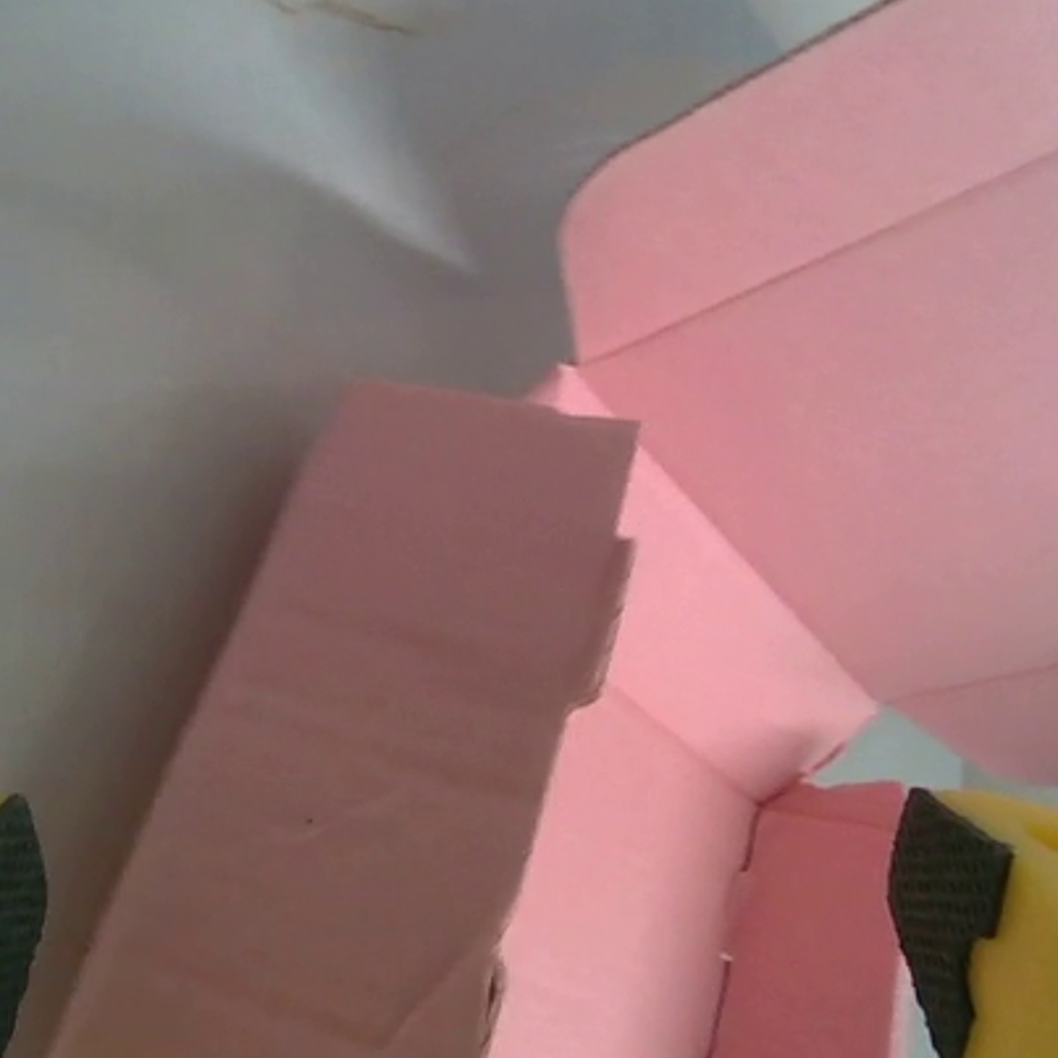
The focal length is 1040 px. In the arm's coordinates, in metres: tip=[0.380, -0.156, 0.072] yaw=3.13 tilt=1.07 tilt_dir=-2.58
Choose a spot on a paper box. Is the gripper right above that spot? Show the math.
Paper box: pixel (930, 305)
Spot straight below the gripper: (405, 832)
Gap right in the picture ≈ 0.089 m
Gap up in the picture ≈ 0.060 m
Picture right, in the arm's axes = (cos(yaw), sin(yaw)) = (cos(3.13), sin(3.13)) = (-1.000, 0.012)
Picture up, in the arm's axes = (-sin(yaw), cos(yaw)) = (-0.012, -1.000)
Move = gap right × picture right + gap up × picture up = 0.089 × (-1.000, 0.012) + 0.060 × (-0.012, -1.000) = (-0.090, -0.059) m
Goal = tip + move = (0.380, -0.156) + (-0.090, -0.059) = (0.290, -0.215) m
Distance to move = √((-0.090)² + (-0.059)²) = 0.108 m
Lined up (within 0.02 m)? 0.108 ≥ 0.02, so no
